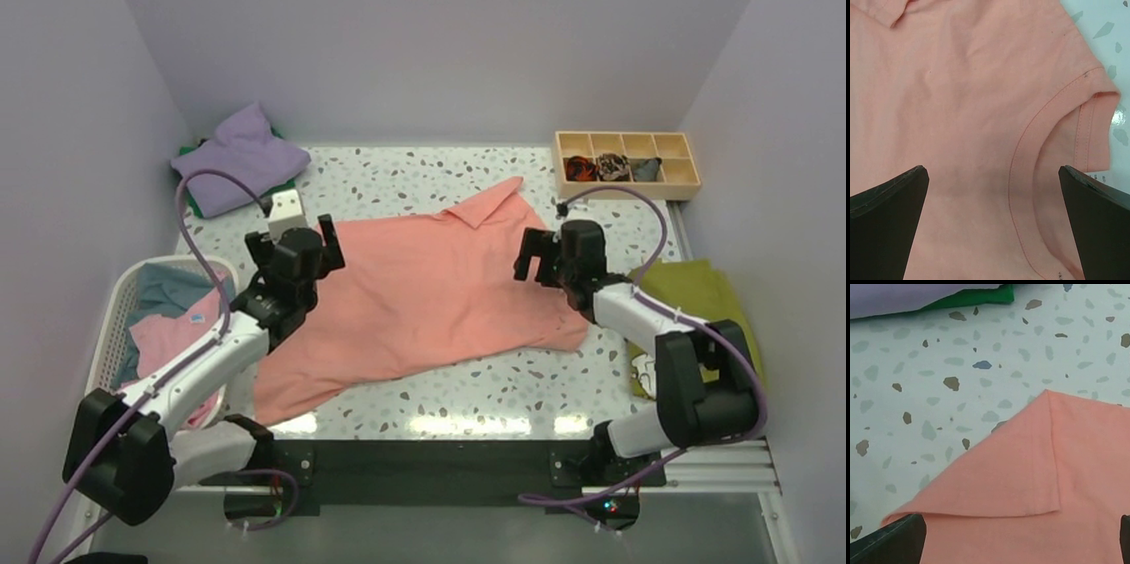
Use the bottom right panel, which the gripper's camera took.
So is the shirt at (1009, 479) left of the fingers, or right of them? Left
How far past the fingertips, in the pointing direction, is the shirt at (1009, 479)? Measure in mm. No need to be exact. Around 121 mm
